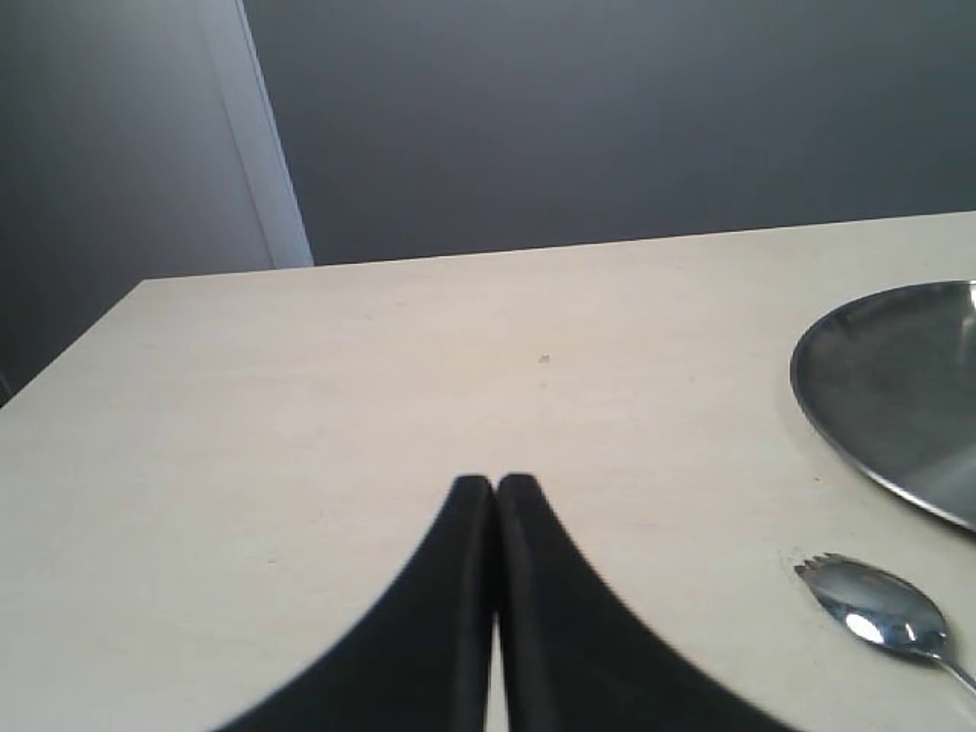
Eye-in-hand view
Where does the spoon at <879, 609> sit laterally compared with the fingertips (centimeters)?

Right 16.3cm.

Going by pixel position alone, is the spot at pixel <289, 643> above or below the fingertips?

Below.

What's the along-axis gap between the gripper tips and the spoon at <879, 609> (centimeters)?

15.6cm.

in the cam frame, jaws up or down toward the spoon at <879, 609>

Down.

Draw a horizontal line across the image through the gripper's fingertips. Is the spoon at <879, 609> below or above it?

Below.

